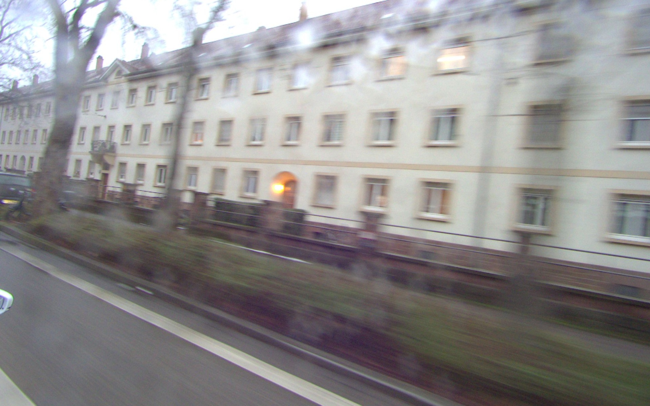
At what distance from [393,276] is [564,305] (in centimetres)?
348

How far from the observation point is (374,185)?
15675mm

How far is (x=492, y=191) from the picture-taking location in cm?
1288

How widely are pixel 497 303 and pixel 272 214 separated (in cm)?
671

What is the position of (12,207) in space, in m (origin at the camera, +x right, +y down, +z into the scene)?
(-10.28, -0.15, 10.95)

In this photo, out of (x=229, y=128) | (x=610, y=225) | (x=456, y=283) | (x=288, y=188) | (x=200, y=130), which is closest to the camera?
(x=456, y=283)

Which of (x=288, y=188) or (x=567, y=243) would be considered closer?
(x=567, y=243)

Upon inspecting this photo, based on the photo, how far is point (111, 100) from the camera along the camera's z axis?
1155 inches

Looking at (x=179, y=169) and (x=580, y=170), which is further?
(x=580, y=170)

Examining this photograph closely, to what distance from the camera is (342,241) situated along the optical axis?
16.0 m

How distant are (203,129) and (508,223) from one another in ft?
62.7

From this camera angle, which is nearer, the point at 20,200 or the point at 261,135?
the point at 20,200

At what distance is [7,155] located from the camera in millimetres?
42109

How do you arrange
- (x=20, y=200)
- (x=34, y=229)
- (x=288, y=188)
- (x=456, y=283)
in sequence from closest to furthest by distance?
(x=456, y=283) < (x=34, y=229) < (x=20, y=200) < (x=288, y=188)

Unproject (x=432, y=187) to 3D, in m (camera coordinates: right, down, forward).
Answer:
(4.53, -1.00, 14.22)

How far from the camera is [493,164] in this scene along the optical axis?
42.4ft

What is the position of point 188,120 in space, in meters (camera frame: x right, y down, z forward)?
(-2.80, -1.78, 6.78)

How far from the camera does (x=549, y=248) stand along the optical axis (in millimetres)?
3445

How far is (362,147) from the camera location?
1594 centimetres

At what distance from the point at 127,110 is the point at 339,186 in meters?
21.5

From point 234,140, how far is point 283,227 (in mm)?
9899

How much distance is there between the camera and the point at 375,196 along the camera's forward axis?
15.6 metres

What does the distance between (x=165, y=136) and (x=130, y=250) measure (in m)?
21.5
